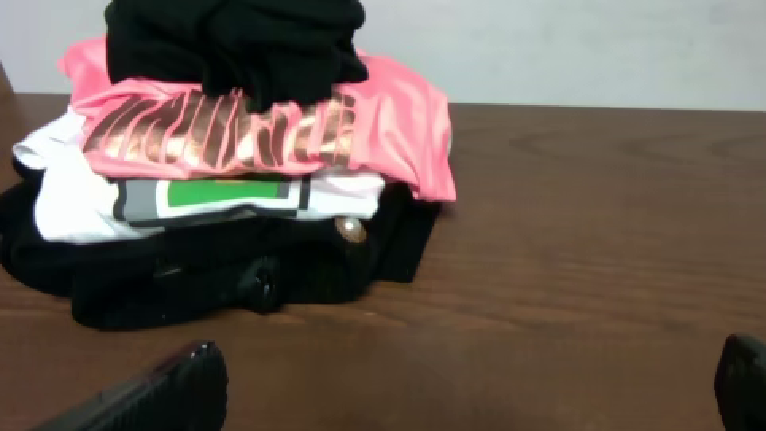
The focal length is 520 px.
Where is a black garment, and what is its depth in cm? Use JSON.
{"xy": [232, 18], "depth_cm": 29.2}
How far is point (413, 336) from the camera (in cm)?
31.5
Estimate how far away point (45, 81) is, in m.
0.612
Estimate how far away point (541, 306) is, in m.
0.339
